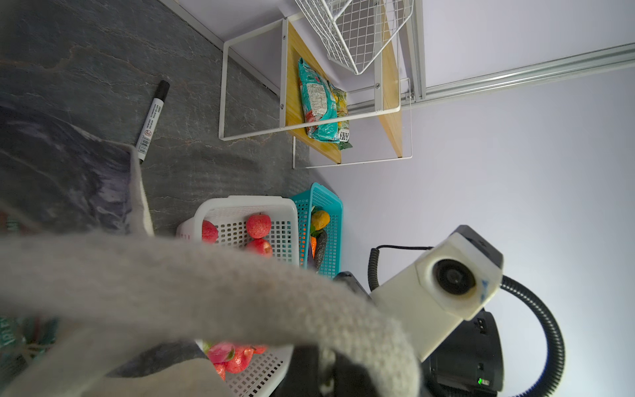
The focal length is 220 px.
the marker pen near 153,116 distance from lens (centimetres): 34.5
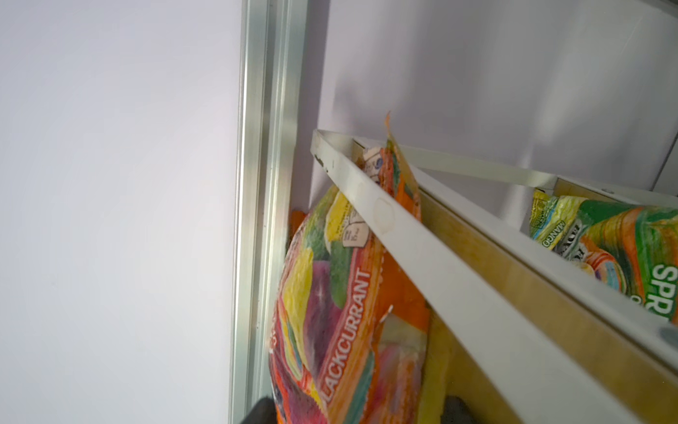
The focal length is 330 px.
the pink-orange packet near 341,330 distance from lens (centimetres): 10.5
